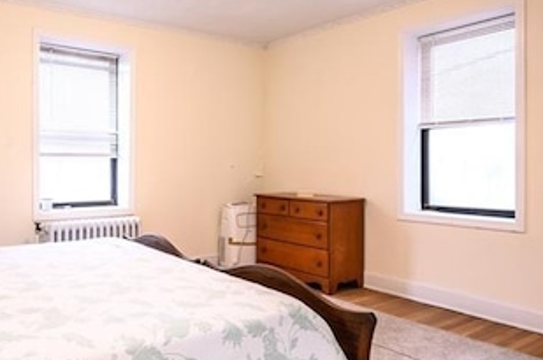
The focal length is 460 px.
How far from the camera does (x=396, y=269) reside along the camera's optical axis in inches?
166

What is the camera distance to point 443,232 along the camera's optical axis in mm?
3939

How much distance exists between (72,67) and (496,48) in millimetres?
3402

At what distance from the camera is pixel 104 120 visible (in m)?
4.11

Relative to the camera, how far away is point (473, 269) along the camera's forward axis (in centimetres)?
377

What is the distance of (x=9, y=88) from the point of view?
337 centimetres

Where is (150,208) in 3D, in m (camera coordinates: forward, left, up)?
(4.28, 1.18, -0.26)

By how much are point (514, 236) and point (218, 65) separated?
9.75ft

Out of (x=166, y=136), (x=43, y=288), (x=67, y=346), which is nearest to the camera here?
(x=67, y=346)

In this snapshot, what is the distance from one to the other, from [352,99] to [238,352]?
10.8 ft

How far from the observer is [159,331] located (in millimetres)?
1421

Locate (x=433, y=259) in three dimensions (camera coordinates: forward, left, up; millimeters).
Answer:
(3992, -1218, -616)

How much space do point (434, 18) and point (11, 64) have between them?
3.36 metres

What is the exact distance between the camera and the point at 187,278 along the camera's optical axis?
6.68 ft

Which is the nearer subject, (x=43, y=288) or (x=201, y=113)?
(x=43, y=288)

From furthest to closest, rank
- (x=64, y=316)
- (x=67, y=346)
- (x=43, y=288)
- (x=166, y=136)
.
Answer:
(x=166, y=136), (x=43, y=288), (x=64, y=316), (x=67, y=346)

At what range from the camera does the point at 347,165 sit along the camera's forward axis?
178 inches

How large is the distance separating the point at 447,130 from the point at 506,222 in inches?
34.1

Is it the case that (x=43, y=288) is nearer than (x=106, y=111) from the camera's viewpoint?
Yes

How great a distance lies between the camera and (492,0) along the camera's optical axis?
3587 mm

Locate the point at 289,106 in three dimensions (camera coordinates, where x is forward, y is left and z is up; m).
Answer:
(4.99, -0.14, 0.79)

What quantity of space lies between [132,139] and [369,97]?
2.16m

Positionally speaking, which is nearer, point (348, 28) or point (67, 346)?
point (67, 346)
